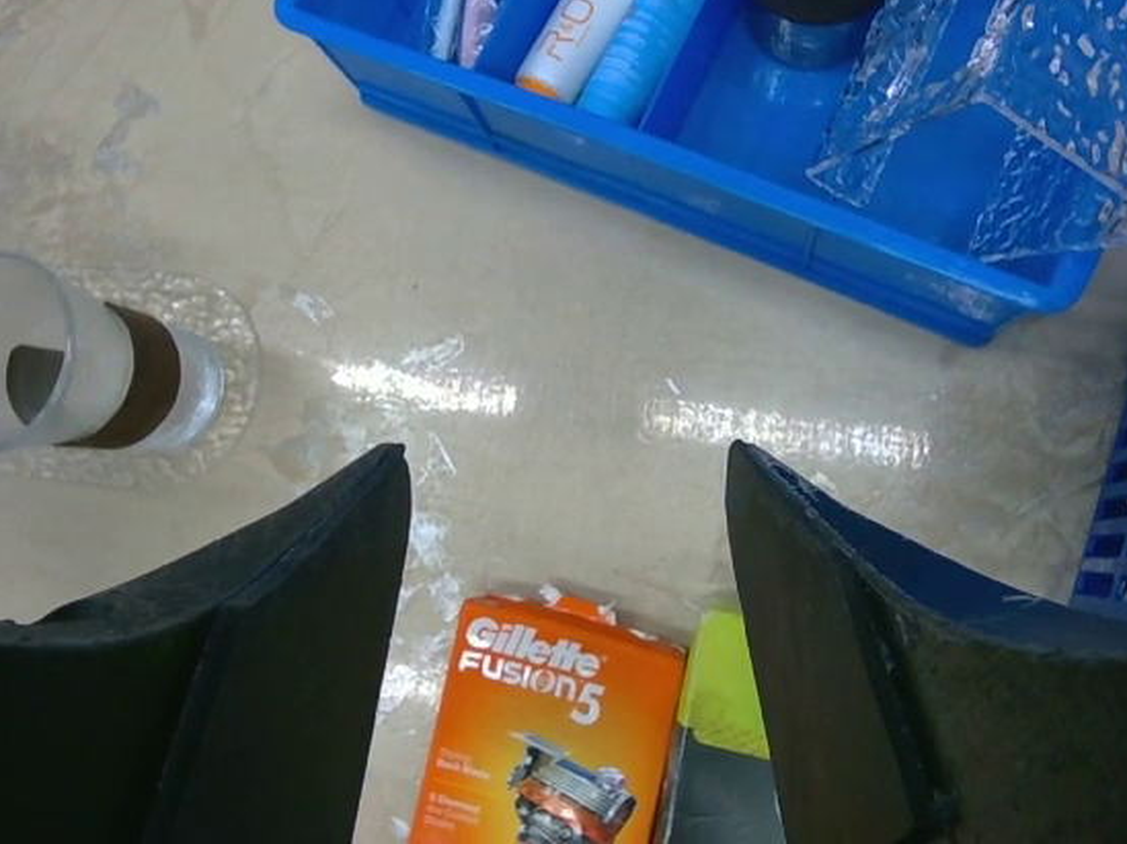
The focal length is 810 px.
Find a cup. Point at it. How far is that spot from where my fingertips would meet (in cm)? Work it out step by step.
Where the fingertips would meet: pixel (565, 461), depth ≈ 14.9 cm
Cup: pixel (52, 366), depth ≈ 33.7 cm
Ahead = object depth - fingertip depth = 33.7 - 14.9 = 18.8 cm
Right of the fingertips ≈ -21.8 cm
Down from the fingertips ≈ -1.7 cm
Distance = √(ahead² + right² + down²) = √(18.8² + (-21.8)² + (-1.7)²) = 28.8 cm
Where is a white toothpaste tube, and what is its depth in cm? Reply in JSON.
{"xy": [594, 3], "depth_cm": 38.4}
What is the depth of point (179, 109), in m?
0.458
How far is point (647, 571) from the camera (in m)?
0.364
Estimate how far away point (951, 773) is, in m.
0.063
